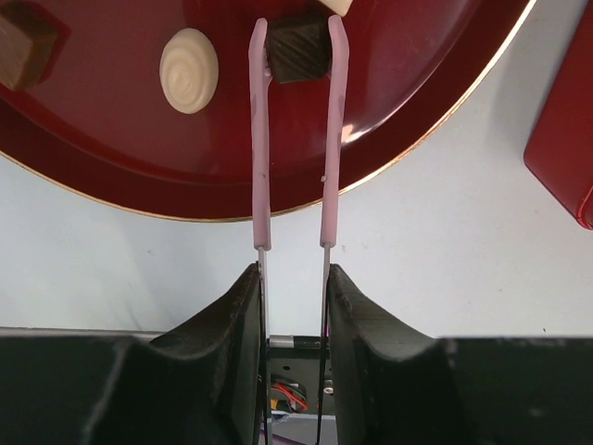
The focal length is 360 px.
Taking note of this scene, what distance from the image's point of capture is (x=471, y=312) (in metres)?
0.27

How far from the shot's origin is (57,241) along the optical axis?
0.26 m

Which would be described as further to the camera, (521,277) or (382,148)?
(521,277)

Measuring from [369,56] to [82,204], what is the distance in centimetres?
20.3

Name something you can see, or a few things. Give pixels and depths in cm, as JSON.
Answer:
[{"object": "red plate", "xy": [121, 149], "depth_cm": 21.1}, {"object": "dark brown chocolate cube", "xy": [298, 51], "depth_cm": 15.3}]

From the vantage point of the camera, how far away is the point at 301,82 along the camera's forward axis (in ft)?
0.59

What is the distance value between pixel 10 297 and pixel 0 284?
16 millimetres

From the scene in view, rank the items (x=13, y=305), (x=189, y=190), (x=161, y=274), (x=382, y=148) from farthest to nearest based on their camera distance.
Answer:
(x=13, y=305)
(x=161, y=274)
(x=189, y=190)
(x=382, y=148)

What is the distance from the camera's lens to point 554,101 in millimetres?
172

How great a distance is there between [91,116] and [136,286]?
5.44 inches

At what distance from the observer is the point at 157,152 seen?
0.21m

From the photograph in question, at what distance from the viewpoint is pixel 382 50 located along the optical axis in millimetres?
169

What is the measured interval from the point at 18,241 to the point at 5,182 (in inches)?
2.08

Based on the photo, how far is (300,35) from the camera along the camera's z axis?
0.491 feet

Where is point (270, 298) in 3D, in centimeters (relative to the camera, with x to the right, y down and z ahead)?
(-2.3, 5.6, 28.1)

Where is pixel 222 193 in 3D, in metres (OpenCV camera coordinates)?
(-0.046, -0.019, 0.215)

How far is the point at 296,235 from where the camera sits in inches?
9.57

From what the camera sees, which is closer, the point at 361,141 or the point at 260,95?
the point at 260,95
